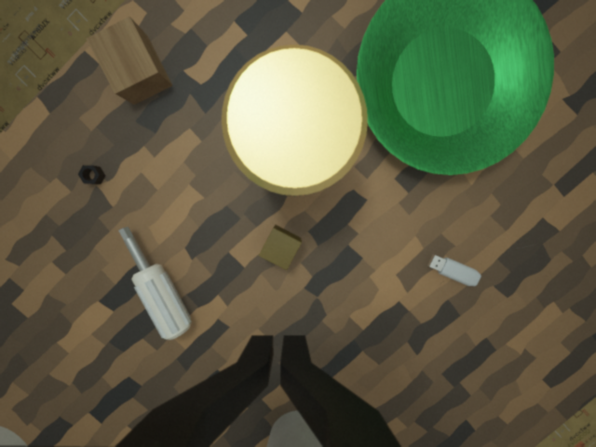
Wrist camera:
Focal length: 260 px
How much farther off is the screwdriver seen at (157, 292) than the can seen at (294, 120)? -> Close to 9.4 centimetres.
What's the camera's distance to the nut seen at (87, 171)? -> I'd estimate 23.4 centimetres.
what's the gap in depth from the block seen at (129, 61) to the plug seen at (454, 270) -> 3.9 centimetres behind.
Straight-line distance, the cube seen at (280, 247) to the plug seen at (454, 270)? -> About 16.3 centimetres.
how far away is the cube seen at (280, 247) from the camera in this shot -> It's 22.0 centimetres away.
